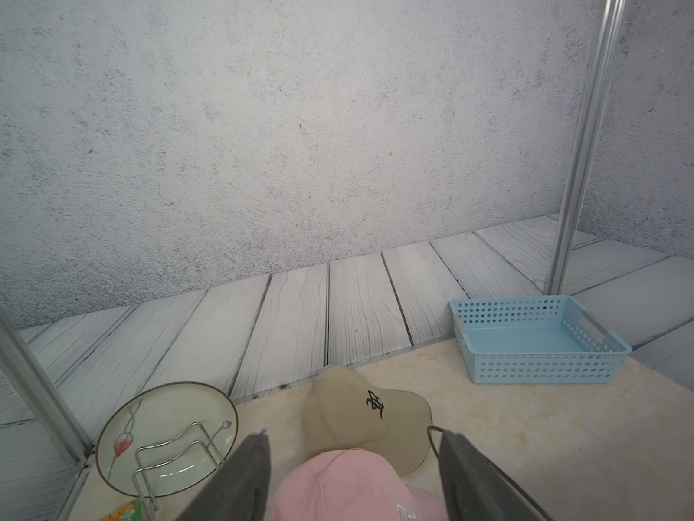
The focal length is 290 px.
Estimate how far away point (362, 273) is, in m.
0.65
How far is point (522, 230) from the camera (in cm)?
74.1
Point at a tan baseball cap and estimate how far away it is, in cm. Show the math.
Location: (354, 415)
Endpoints: (303, 404), (426, 434)
Size in the image = sqrt((426 - 303)^2 + (434 - 404)^2) = 127 px
Actual size ≈ 22.2 cm
Distance from the camera = focal length * actual size / size in the image = 290 * 22.2 / 127 = 50.7 cm
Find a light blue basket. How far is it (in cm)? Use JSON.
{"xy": [527, 339], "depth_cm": 68.4}
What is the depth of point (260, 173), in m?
0.56
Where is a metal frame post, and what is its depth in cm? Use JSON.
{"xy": [602, 57], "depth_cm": 59.6}
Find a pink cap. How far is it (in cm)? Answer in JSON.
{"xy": [348, 485], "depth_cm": 34.9}
